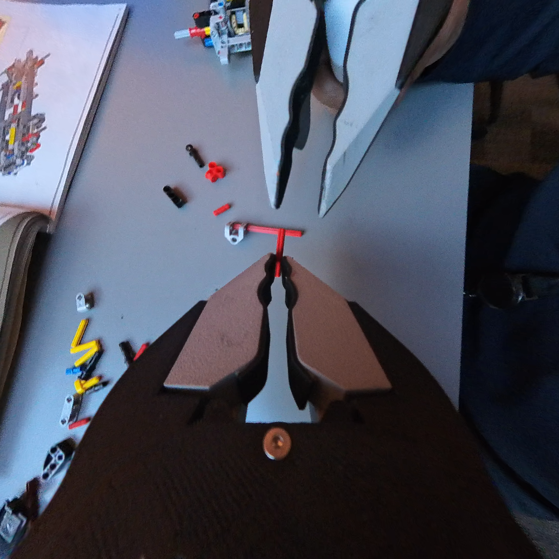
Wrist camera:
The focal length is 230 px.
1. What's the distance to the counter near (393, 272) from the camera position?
18.8 centimeters
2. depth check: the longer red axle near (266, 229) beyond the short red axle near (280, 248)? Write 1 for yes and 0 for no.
1
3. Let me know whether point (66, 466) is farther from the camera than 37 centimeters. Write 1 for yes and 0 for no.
0
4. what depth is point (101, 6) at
26.8 centimeters
